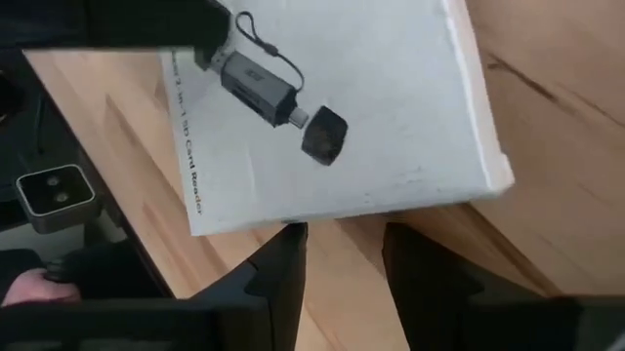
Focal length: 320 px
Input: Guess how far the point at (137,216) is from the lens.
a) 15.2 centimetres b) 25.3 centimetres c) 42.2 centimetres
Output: b
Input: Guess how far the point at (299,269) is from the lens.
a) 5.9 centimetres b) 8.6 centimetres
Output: b
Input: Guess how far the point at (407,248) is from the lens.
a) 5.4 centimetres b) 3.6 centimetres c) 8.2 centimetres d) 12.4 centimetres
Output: c
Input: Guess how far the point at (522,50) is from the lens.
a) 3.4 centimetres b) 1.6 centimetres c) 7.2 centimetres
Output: c
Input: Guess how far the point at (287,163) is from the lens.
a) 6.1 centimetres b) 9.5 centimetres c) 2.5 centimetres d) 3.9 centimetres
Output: b
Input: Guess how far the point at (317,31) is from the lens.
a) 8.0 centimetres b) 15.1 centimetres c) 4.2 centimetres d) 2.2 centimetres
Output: a
